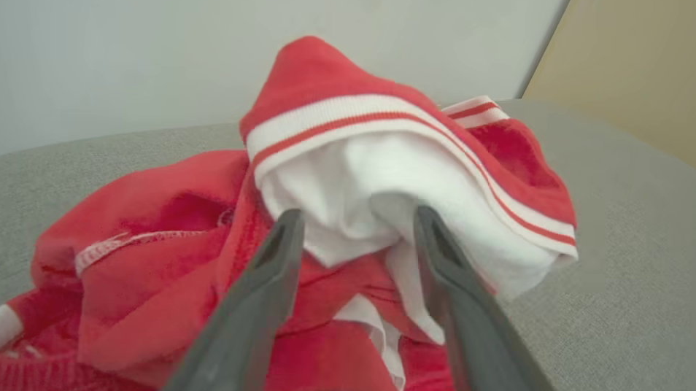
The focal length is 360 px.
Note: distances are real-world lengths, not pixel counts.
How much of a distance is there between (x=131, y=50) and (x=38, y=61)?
0.08 meters

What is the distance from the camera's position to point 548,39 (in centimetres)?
74.6

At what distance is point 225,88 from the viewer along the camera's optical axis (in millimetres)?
460

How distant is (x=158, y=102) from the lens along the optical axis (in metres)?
0.43

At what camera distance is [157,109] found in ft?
1.42

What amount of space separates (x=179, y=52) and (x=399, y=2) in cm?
30.4

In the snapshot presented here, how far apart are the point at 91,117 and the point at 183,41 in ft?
0.42

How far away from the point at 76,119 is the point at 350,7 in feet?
1.14

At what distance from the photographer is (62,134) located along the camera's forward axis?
393 millimetres

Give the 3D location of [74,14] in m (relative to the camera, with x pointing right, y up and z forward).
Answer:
(-0.250, 0.166, 0.339)

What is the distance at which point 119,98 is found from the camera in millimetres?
402

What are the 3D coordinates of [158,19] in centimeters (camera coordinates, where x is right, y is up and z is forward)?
(-19.2, 17.9, 37.7)

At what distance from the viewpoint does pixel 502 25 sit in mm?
650

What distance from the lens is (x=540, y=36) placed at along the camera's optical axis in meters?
0.73

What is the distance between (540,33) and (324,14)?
1.680ft

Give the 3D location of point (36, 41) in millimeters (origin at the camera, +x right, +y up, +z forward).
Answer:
(-281, 140, 334)

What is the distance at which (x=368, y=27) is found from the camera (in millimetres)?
513

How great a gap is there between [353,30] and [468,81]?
295mm
